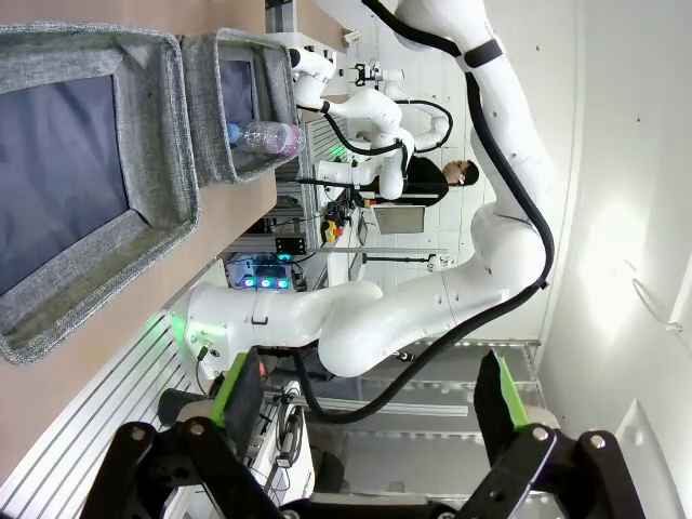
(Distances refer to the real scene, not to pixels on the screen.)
Kindly provide the distance between the spot at pixel <613, 207> and the spot at pixel <644, 334>.
=> ~3.0ft
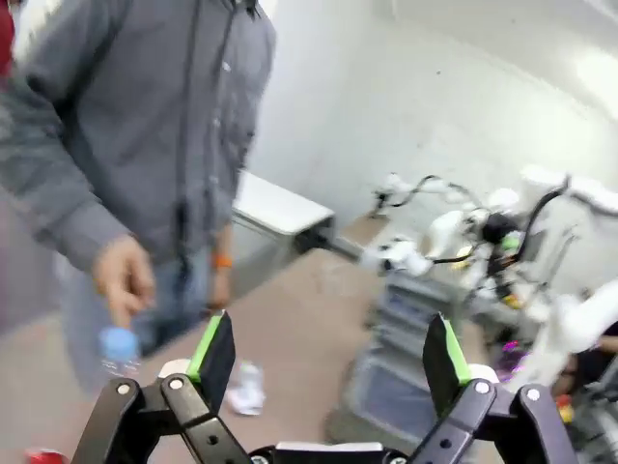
Kindly provide the distance between the spot at pixel <56, 433> and the spot at pixel <452, 366>.
=> ~1.5ft
